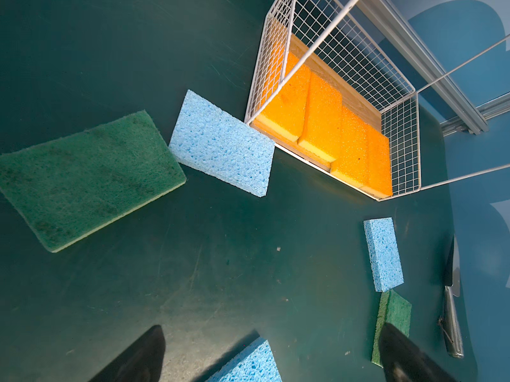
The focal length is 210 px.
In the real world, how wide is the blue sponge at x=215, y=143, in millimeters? Around 73 mm across.
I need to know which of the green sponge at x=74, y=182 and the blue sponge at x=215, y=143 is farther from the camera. The more distant is the blue sponge.
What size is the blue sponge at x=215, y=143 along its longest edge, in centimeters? around 11.5 cm
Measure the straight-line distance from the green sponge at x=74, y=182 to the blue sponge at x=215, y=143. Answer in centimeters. Just about 12.4 cm.
